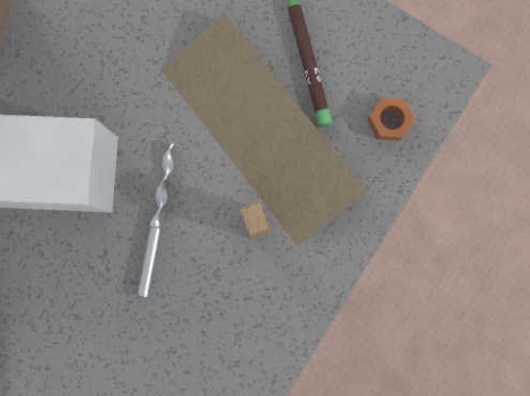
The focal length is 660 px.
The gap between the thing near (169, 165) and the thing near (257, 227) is 2.0 inches.
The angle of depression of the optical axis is 85°.
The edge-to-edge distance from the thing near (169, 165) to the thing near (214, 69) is 0.9 inches.
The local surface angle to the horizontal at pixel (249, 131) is 20°.
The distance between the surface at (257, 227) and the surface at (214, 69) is 4.7 inches.
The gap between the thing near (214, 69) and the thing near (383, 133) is 1.2 inches.
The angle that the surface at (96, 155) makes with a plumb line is 1°.
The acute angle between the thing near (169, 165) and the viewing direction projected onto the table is 10°.
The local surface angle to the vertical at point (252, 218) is 90°.
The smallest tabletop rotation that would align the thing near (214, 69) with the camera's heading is 37°.
